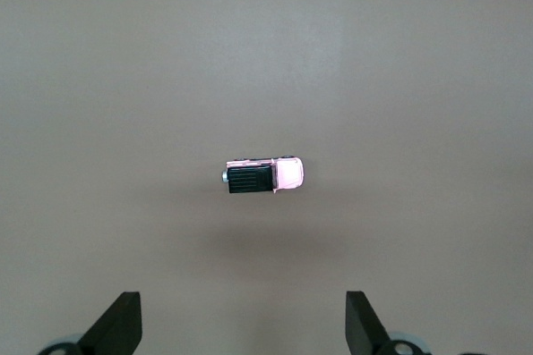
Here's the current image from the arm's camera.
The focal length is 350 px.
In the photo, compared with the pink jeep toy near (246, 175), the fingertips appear lower.
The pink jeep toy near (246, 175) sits 54.9 cm from the camera.
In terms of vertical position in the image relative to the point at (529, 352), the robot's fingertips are further up.
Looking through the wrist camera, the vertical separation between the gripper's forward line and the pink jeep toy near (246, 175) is 1.3 cm up.
